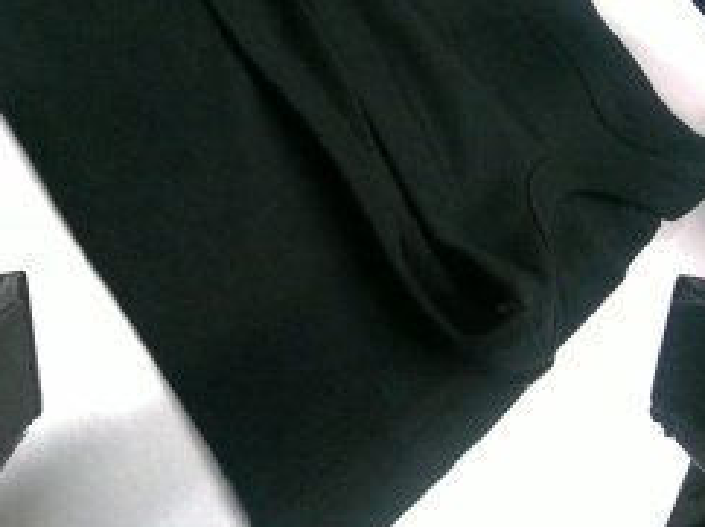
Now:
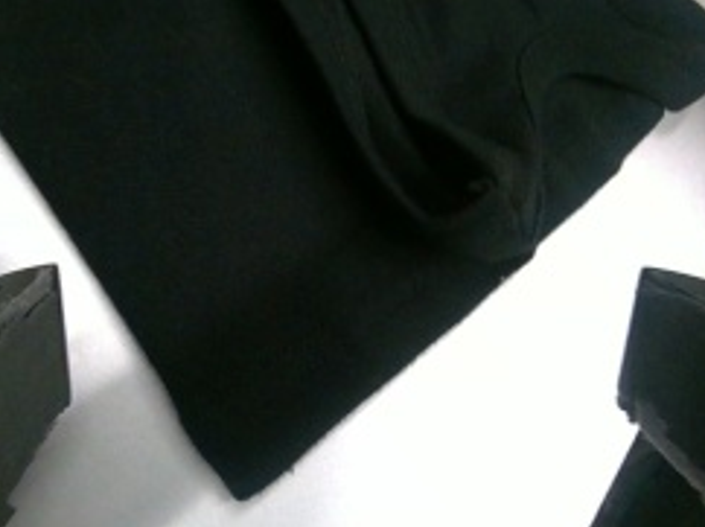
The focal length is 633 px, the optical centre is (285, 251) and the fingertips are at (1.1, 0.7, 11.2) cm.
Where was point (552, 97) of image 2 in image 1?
[558, 214]
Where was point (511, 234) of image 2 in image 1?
[534, 348]
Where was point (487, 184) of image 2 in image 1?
[513, 306]
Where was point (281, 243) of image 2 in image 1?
[330, 359]
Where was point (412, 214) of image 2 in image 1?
[446, 332]
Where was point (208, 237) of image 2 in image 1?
[266, 352]
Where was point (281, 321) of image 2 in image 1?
[334, 430]
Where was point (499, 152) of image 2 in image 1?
[520, 274]
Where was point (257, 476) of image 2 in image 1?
out of view
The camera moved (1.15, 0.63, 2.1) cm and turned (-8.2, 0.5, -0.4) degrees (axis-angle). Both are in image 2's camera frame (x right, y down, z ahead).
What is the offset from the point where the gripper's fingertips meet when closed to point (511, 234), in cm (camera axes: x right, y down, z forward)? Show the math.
Match in image 1: (534, 348)
Lens distortion: small
Without the rotation = (534, 348) rotated by (8.2, -0.5, 0.4) degrees = (524, 258)
Parallax in y = 258 - 234 = 24 px
Pixels from centre = 258 - 251 = 7 px
Depth = (focal length * move down - pixels from centre * move ahead) / parallax = (633 * 0.63 - 7 * 2.1) / 24 = (398.79 - 14.7) / 24 = 384.09 / 24 = 16.0 cm
Right of the camera = (x - centre x) * depth / focal length = (511 - 285) * 16.0 / 633 = 5.7 cm
Down from the camera = (y - centre y) * depth / focal length = (234 - 251) * 16.0 / 633 = -0.4 cm
Offset = (right, down, depth) - fingertips = (5.7, -0.4, 16.0) - (1.1, 0.7, 11.2) = (4.6, -1.1, 4.8) cm
Would the fingertips close on that exact spot? no
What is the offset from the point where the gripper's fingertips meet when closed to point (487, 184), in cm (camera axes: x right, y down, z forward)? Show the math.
Match in image 1: (513, 306)
Lens distortion: small
Without the rotation = (513, 306) rotated by (8.2, -0.5, 0.4) degrees = (506, 217)
Parallax in y = 217 - 184 = 33 px
Pixels from centre = 217 - 251 = -34 px
Depth = (focal length * move down - pixels from centre * move ahead) / parallax = (633 * 0.63 - (-34) * 2.1) / 33 = (398.79 - (-71.4)) / 33 = 470.19 / 33 = 14.2 cm
Right of the camera = (x - centre x) * depth / focal length = (487 - 285) * 14.2 / 633 = 4.5 cm
Down from the camera = (y - centre y) * depth / focal length = (184 - 251) * 14.2 / 633 = -1.5 cm
Offset = (right, down, depth) - fingertips = (4.5, -1.5, 14.2) - (1.1, 0.7, 11.2) = (3.4, -2.2, 3.0) cm
Would the fingertips close on that exact spot? no
